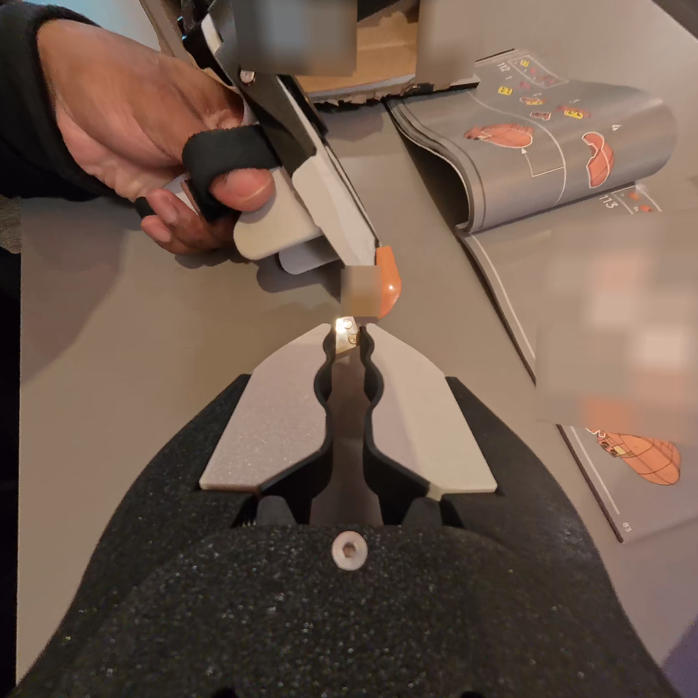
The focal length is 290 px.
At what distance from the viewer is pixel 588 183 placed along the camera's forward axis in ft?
0.584

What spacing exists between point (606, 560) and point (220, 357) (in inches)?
9.19

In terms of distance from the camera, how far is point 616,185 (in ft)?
0.616

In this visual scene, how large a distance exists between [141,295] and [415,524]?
22.8 centimetres

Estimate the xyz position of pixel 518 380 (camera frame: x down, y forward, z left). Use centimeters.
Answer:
(1.9, 17.1, -9.9)

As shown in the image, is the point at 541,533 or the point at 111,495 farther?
the point at 111,495

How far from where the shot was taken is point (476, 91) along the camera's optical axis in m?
0.232

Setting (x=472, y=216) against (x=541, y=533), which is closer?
(x=541, y=533)

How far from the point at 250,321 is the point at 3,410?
0.547 feet

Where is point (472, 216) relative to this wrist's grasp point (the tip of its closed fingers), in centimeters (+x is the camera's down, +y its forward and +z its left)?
(-7.1, 3.3, -7.5)

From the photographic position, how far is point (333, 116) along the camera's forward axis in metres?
0.244

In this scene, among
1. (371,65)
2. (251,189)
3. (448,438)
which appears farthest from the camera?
(371,65)

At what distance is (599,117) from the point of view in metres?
0.175

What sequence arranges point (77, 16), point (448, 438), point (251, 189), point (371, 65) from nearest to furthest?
point (448, 438)
point (251, 189)
point (77, 16)
point (371, 65)

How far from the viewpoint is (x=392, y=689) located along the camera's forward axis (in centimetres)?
3.7

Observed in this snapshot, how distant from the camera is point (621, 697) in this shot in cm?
3.7

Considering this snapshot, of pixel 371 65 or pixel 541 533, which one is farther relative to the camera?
pixel 371 65

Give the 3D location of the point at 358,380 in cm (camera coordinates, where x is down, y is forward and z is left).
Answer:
(1.9, 17.7, -0.6)

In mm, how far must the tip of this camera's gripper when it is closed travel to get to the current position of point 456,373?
75

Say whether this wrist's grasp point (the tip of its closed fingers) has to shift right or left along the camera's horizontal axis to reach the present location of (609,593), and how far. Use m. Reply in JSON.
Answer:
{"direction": "right", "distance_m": 0.044}

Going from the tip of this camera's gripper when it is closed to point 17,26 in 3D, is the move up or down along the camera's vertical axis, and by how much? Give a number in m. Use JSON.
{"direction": "up", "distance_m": 0.143}

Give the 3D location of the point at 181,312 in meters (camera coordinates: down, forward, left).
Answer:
(-0.025, 0.199, 0.114)

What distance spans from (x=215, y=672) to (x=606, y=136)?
0.889 ft

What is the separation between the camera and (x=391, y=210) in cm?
21.3

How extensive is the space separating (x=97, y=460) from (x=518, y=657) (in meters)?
0.218

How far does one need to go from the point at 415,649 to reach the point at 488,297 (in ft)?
0.605

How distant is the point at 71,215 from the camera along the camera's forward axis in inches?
9.10
